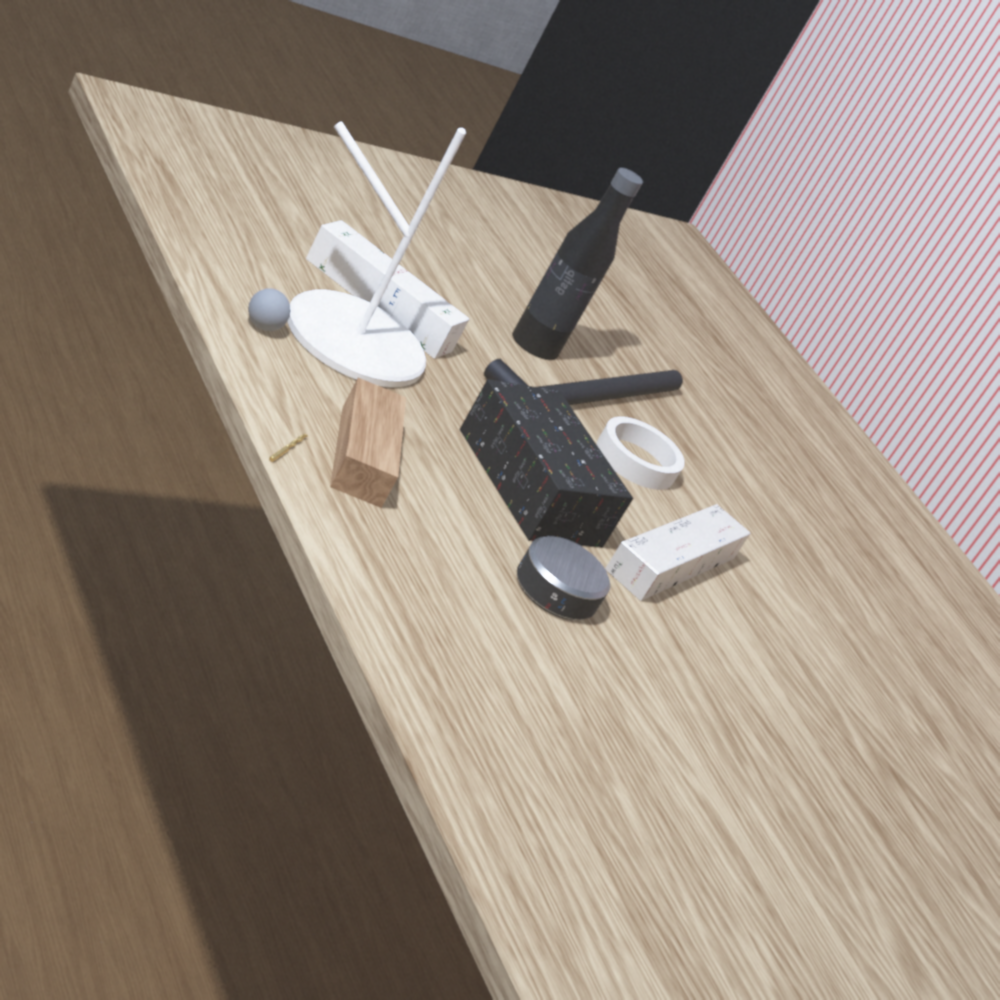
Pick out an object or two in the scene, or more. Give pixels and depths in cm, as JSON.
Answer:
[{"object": "box", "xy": [545, 464], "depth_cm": 181.8}, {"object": "can", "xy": [563, 578], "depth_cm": 173.1}]

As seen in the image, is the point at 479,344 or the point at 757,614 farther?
the point at 479,344

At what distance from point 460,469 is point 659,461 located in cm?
30.2

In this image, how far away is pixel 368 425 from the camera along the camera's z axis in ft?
5.845

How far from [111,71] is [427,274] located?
255.1 cm

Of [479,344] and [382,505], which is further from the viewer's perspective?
[479,344]

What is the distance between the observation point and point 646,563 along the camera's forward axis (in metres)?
1.821

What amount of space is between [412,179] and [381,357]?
0.510 meters

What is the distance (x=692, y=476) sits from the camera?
209.6 cm

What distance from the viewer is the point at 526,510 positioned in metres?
1.831

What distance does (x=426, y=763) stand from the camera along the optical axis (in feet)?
4.883

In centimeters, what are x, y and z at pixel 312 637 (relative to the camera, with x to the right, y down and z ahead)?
(-30.8, 22.6, 310.9)

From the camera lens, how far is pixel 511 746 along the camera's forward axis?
5.106 ft

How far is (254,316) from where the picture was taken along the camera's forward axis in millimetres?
1890

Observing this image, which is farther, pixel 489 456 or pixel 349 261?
pixel 349 261

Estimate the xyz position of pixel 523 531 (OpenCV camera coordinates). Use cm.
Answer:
(2.3, 3.0, 183.2)

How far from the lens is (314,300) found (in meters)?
1.982

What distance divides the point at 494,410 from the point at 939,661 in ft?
1.827
